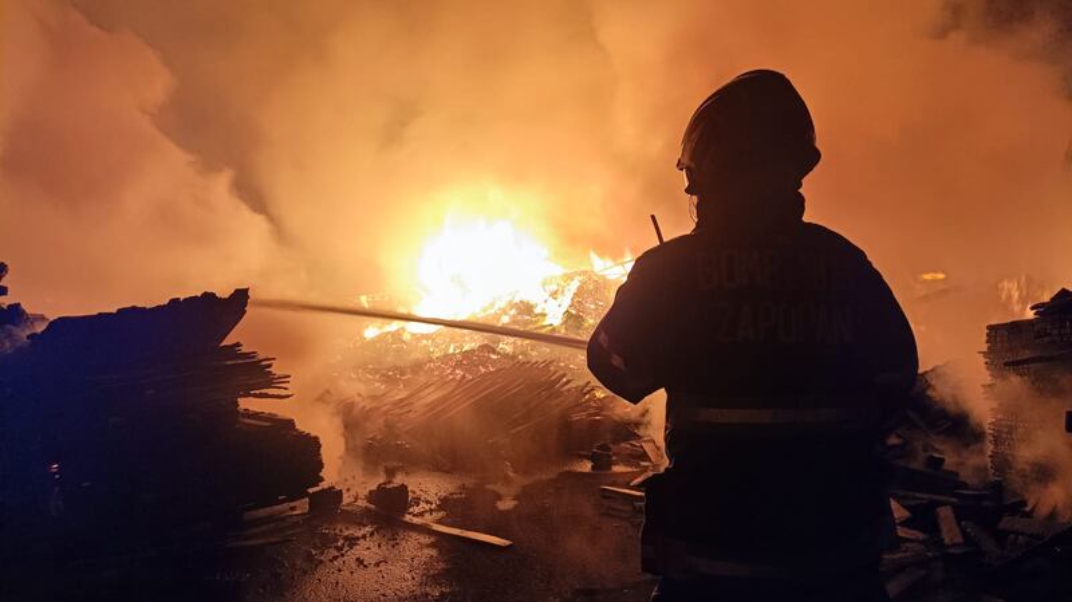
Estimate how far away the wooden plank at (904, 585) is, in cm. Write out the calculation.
Edges: (888, 596), (925, 569)
True size ≈ 39.5 cm
Apparent size = √((925 - 888)² + (596 - 569)²) = 46 px
Focal length ≈ 570 px
Distance = focal length × true size / apparent size = 570 × 39.5 / 46 = 489.5 cm
